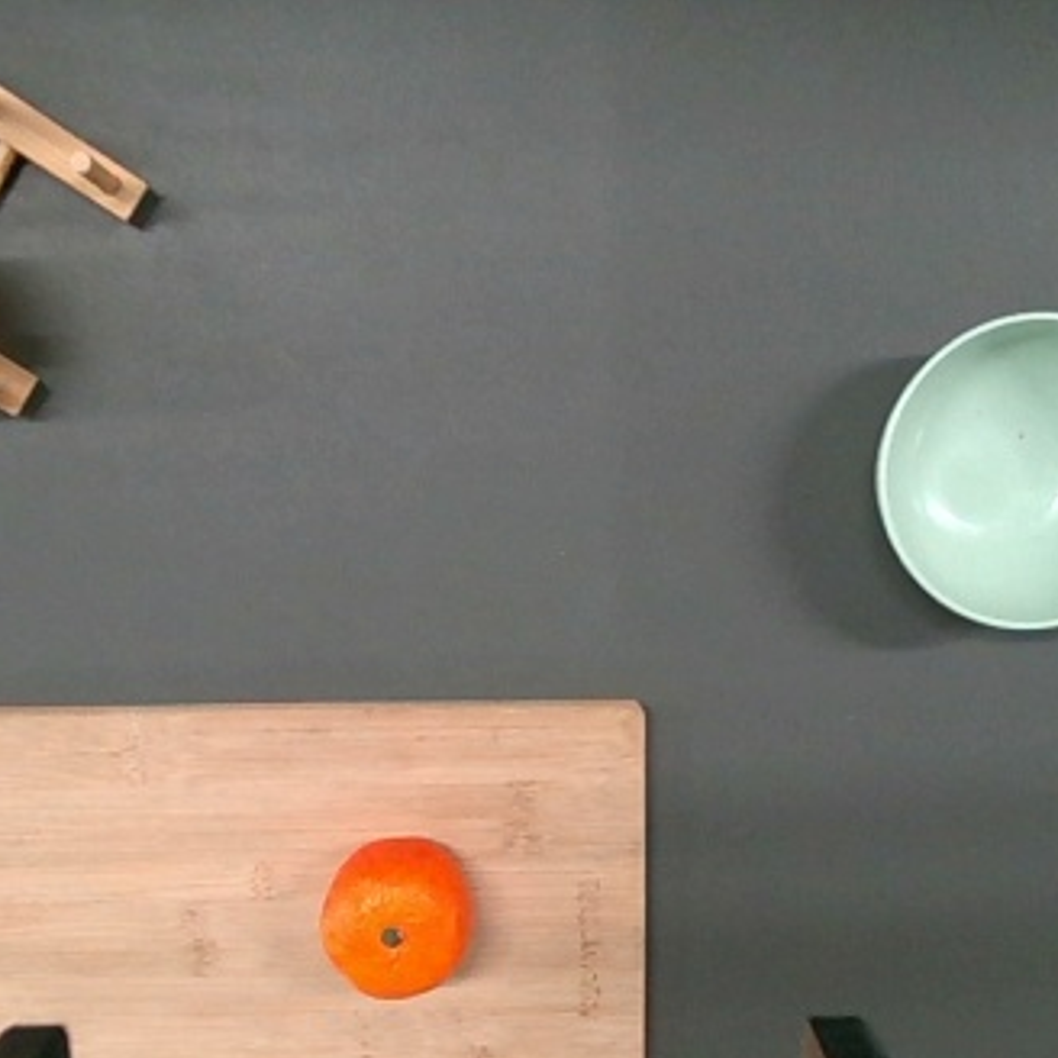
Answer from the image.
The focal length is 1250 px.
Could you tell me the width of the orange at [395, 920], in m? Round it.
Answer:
Something like 0.07 metres.
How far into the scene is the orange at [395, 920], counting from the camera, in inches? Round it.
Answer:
Its depth is about 21 inches.
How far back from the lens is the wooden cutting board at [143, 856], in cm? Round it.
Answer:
The wooden cutting board at [143, 856] sits about 59 centimetres away.
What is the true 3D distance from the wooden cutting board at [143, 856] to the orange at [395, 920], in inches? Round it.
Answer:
They're about 5 inches apart.
